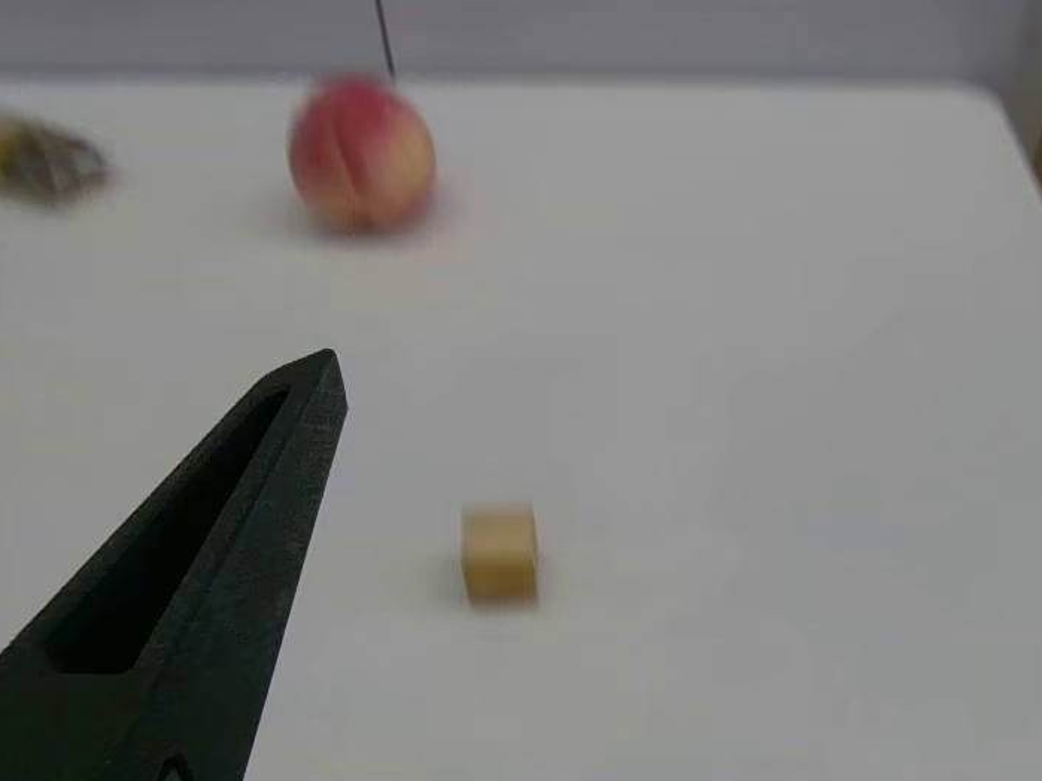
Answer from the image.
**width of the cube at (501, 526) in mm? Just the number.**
27

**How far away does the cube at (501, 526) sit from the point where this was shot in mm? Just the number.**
361

